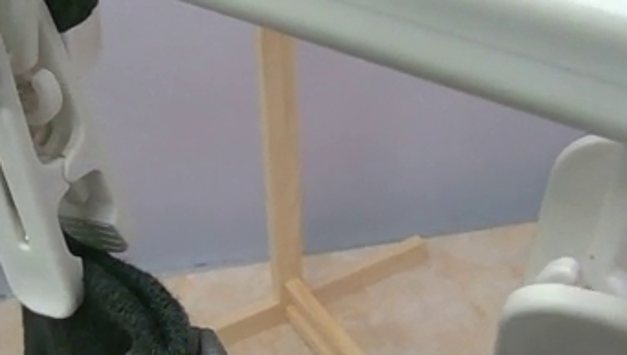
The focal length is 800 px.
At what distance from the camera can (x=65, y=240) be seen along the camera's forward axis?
134 millimetres

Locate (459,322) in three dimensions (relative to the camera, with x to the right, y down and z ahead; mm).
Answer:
(117, 121, 669)

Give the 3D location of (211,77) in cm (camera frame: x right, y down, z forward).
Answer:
(-8.8, -8.3, 67.2)

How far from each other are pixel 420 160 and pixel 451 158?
0.030 metres

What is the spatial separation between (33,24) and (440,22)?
62 millimetres

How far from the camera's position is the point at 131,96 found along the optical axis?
665 millimetres

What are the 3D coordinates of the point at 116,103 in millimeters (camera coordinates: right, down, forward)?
(-169, -63, 667)

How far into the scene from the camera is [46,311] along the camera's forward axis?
0.129m

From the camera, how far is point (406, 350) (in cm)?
64.4

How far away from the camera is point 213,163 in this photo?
0.723 metres

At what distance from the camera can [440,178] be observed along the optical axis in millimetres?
784

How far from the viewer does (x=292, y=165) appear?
1.891 feet

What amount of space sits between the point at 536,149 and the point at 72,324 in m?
0.692

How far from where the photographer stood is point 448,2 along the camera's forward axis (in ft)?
0.263

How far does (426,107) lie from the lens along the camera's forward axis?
0.733 meters
